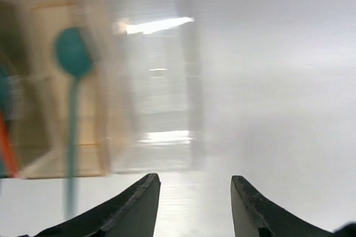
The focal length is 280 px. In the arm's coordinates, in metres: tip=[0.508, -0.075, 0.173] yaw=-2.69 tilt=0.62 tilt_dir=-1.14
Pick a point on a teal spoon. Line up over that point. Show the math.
Teal spoon: pixel (74, 53)
Spot straight below the gripper: (198, 127)
Offset right in the image: about -0.120 m
Offset up in the image: about 0.074 m
Image right, in the arm's axes = (cos(yaw), sin(yaw)) = (cos(-2.69), sin(-2.69)) = (-0.900, -0.436)
Image up, in the arm's axes = (-sin(yaw), cos(yaw)) = (0.436, -0.900)
Move = offset right * image right + offset up * image up = -0.120 * (-0.900, -0.436) + 0.074 * (0.436, -0.900) = (0.140, -0.014) m
Target = tip + move = (0.508, -0.075) + (0.140, -0.014) = (0.648, -0.089) m
Distance to move = sqrt(0.140^2 + (-0.014)^2) = 0.141 m
Lined up to begin with (within 0.02 m)? 0.141 >= 0.02, so no
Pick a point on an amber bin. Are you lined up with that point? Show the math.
Amber bin: pixel (41, 126)
Spot straight below the gripper: (198, 127)
Offset right in the image: about -0.159 m
Offset up in the image: about 0.004 m
Image right, in the arm's axes = (cos(yaw), sin(yaw)) = (cos(-2.69), sin(-2.69)) = (-0.900, -0.436)
Image up, in the arm's axes = (-sin(yaw), cos(yaw)) = (0.436, -0.900)
Move = offset right * image right + offset up * image up = -0.159 * (-0.900, -0.436) + 0.004 * (0.436, -0.900) = (0.145, 0.066) m
Target = tip + move = (0.508, -0.075) + (0.145, 0.066) = (0.653, -0.009) m
Distance to move = sqrt(0.145^2 + 0.066^2) = 0.159 m
Lined up (within 0.02 m)? 0.159 >= 0.02, so no
